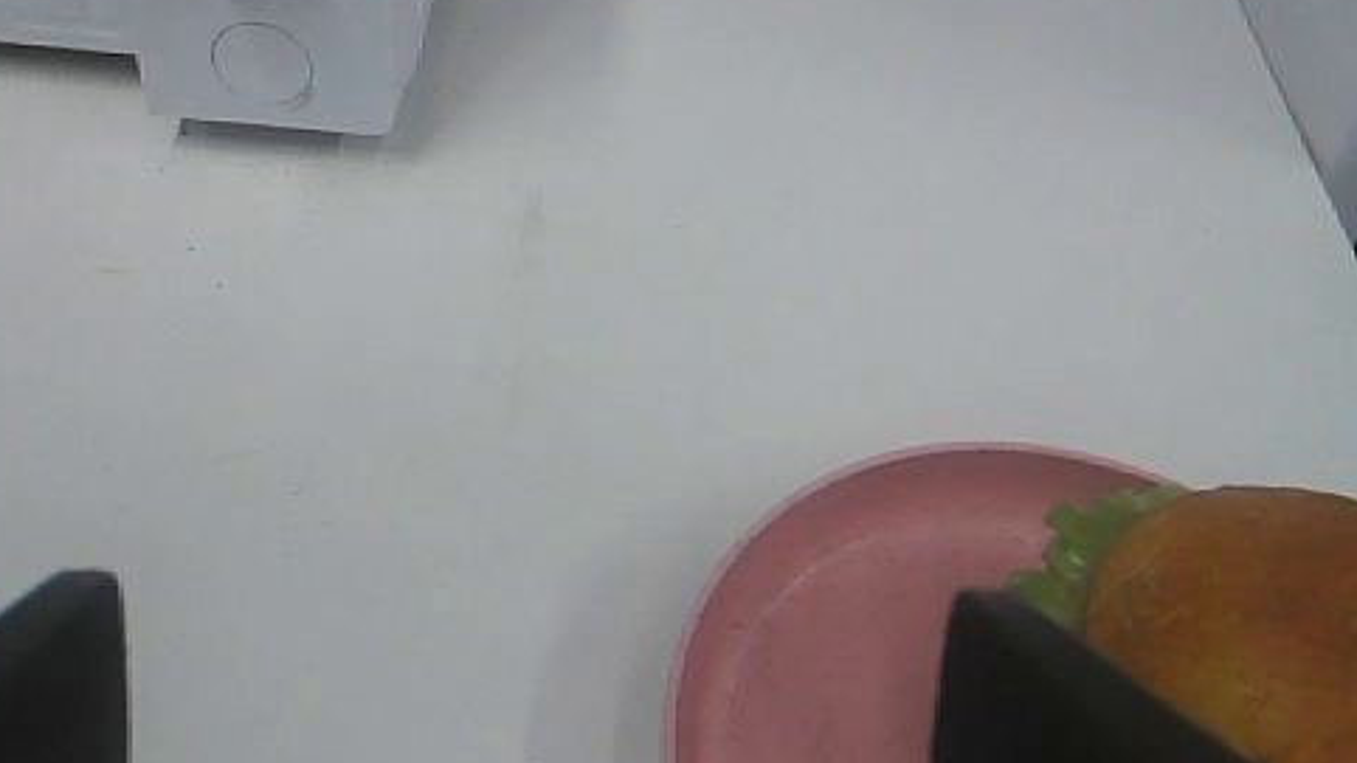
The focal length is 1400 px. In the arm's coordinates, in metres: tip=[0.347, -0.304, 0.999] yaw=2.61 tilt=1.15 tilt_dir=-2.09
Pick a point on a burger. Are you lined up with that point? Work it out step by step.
Burger: at (1293, 632)
Spot straight below the gripper: below the image
Gap right in the image ≈ 0.154 m
Gap up in the image ≈ 0.094 m
Image right, in the arm's axes = (cos(yaw), sin(yaw)) = (cos(2.61), sin(2.61)) = (-0.862, 0.507)
Image up, in the arm's axes = (-sin(yaw), cos(yaw)) = (-0.507, -0.862)
Move = gap right · image right + gap up · image up = 0.154 · (-0.862, 0.507) + 0.094 · (-0.507, -0.862) = (-0.180, -0.003) m
Goal = tip + move = (0.347, -0.304) + (-0.180, -0.003) = (0.167, -0.307) m
Distance to move = √((-0.180)² + (-0.003)²) = 0.180 m
Lined up (within 0.02 m)? 0.180 ≥ 0.02, so no
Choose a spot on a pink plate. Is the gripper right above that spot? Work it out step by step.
Pink plate: at (829, 716)
Spot straight below the gripper: below the image
Gap right in the image ≈ 0.077 m
Gap up in the image ≈ 0.125 m
Image right, in the arm's axes = (cos(yaw), sin(yaw)) = (cos(2.61), sin(2.61)) = (-0.862, 0.507)
Image up, in the arm's axes = (-sin(yaw), cos(yaw)) = (-0.507, -0.862)
Move = gap right · image right + gap up · image up = 0.077 · (-0.862, 0.507) + 0.125 · (-0.507, -0.862) = (-0.130, -0.069) m
Goal = tip + move = (0.347, -0.304) + (-0.130, -0.069) = (0.217, -0.373) m
Distance to move = √((-0.130)² + (-0.069)²) = 0.147 m
Lined up (within 0.02 m)? 0.147 ≥ 0.02, so no
